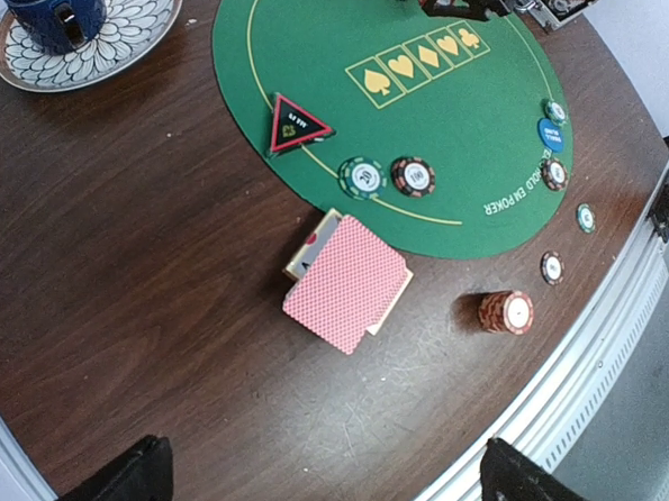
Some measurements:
With x growing to the right, is centre_x minus the dark blue cup's x greater than zero?
Yes
After turning this image 90 degrees to the left, is the dark blue cup in the top or bottom half?
Bottom
